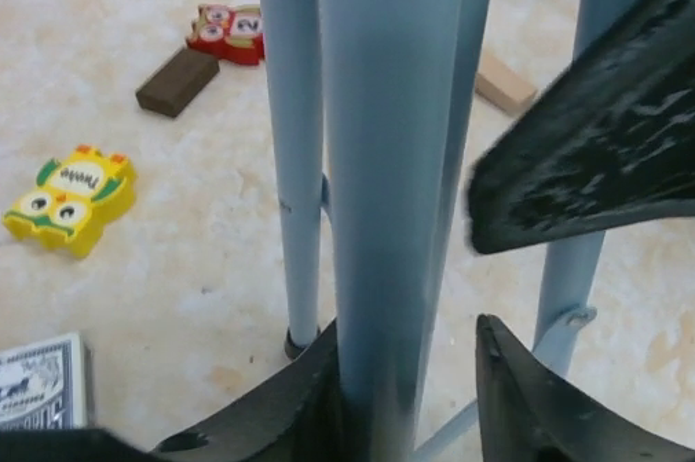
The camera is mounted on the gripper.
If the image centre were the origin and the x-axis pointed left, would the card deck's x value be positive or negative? positive
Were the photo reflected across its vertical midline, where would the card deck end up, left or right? right
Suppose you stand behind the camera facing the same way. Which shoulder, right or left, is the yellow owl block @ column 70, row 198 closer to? left
